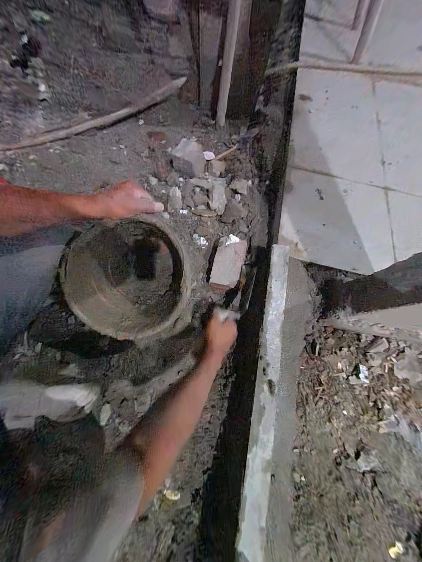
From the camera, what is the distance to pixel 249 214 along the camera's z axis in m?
0.732

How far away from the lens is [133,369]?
1.738ft

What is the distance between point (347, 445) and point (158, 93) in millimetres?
1698

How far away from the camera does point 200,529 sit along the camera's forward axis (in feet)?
1.375

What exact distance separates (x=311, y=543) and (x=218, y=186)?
1.077 metres

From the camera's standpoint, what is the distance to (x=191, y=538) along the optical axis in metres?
0.415

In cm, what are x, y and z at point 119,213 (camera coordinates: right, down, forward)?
(-17.5, -12.9, 34.6)

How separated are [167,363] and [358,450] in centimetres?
56.8

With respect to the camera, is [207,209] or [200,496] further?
[207,209]

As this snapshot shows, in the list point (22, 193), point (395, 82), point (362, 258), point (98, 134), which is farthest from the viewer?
point (395, 82)

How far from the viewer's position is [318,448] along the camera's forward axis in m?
0.480

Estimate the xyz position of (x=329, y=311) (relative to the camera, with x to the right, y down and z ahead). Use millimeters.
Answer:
(338, 87, 517)

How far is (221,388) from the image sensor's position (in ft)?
1.669

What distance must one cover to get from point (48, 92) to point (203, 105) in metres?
0.777

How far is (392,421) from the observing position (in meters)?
0.534

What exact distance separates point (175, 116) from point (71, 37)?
24.44 inches

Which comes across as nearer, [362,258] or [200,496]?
[200,496]

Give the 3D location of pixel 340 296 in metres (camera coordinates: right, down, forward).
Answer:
(0.357, 0.042, 0.501)

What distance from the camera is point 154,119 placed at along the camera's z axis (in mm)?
922

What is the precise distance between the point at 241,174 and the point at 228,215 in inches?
8.99

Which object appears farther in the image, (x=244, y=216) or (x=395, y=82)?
(x=395, y=82)

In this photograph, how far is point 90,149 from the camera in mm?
853

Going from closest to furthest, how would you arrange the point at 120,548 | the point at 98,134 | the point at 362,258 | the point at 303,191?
the point at 120,548 → the point at 362,258 → the point at 303,191 → the point at 98,134
